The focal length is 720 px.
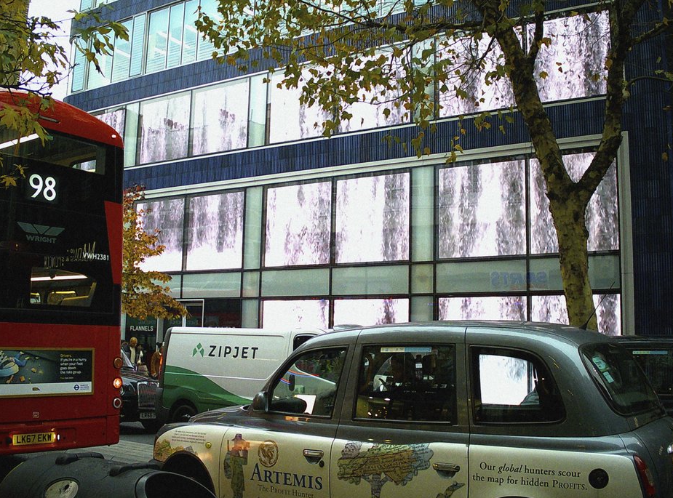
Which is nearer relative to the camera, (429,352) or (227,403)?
(429,352)

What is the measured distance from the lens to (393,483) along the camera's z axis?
4.43 meters

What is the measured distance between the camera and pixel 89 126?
8879 millimetres

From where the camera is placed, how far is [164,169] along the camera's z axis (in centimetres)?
2531

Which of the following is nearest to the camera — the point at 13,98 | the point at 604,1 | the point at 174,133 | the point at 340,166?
the point at 13,98

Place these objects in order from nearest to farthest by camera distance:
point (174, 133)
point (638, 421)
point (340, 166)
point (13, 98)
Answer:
point (638, 421)
point (13, 98)
point (340, 166)
point (174, 133)

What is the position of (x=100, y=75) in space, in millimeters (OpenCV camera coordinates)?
(-9219, -6751, 27899)

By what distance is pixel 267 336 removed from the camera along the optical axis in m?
12.3

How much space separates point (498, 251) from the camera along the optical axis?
18.3m

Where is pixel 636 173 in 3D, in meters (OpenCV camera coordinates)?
(7.06, -1.78, 16.84)

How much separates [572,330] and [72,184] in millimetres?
6084

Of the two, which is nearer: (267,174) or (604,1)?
(604,1)

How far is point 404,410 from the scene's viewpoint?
4615 millimetres

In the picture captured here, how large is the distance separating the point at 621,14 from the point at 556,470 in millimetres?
7636

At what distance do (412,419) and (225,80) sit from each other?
825 inches

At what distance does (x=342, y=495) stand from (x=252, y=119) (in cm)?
1970

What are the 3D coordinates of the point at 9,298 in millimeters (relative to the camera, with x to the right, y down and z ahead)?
(-3507, 530, 7680)

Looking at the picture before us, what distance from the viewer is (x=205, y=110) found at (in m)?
24.4

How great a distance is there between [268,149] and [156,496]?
778 inches

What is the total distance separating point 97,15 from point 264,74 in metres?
16.5

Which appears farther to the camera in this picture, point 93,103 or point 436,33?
point 93,103

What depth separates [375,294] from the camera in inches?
794

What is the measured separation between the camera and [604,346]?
15.0ft
